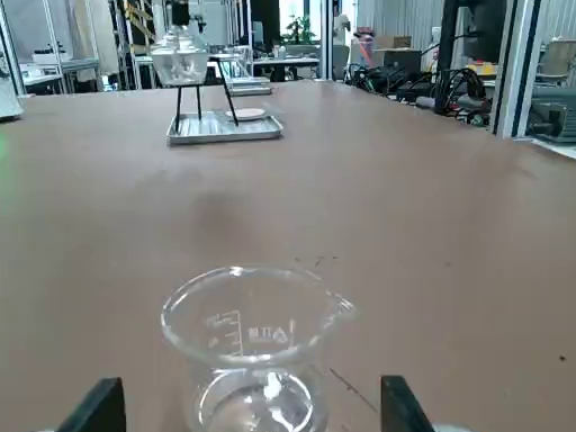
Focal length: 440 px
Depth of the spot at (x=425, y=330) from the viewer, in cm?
Roughly 24.6 cm.
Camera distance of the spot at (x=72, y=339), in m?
Roughly 0.243 m.
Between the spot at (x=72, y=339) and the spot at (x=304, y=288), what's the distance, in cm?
Roughly 14.1 cm.
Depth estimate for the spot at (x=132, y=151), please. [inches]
Roughly 26.8 in.
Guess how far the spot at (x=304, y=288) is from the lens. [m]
Roughly 0.283 m.
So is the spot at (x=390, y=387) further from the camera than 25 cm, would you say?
No.
